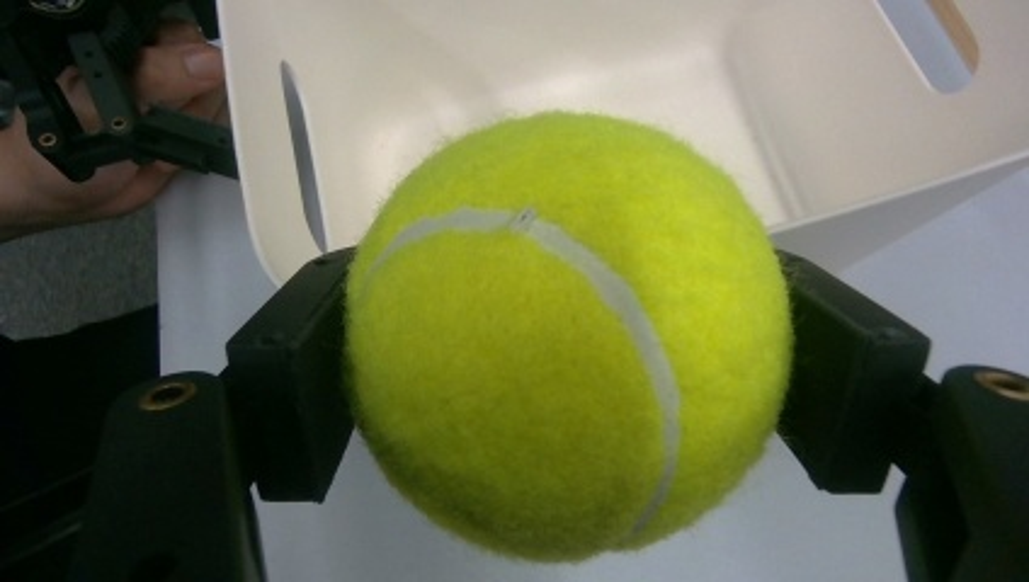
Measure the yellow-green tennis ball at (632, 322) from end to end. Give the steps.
Real span ≈ 6.3 cm
Endpoints: (349, 377), (788, 293)
Span in the image = √((788 - 349)² + (377 - 293)²) = 447 px
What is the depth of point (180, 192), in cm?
31.7
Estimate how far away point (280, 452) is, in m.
0.074
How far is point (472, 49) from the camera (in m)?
0.296
